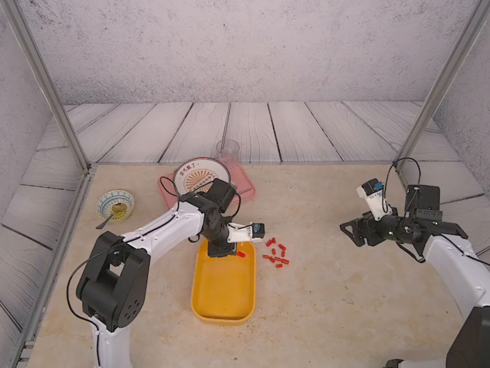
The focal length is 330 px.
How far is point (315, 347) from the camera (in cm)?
82.7
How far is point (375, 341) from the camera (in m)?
0.838
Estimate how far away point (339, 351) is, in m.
0.820
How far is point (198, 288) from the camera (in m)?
0.921
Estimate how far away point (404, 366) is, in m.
0.647
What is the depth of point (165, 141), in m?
1.196
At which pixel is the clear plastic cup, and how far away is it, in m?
(228, 150), 1.223 m
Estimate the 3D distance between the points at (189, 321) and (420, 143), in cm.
96.6
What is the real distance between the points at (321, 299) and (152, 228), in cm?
56.3
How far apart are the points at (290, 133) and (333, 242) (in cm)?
40.6
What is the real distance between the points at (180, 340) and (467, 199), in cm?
87.7
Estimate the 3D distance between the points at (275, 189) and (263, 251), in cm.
25.6
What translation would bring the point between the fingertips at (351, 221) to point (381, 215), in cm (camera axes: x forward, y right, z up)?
-9.6, 3.3, 2.3
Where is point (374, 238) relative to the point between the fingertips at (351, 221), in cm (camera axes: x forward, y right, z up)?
-10.1, 1.5, -2.9
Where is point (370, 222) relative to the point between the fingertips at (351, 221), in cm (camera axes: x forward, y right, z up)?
-10.8, 0.2, 0.8
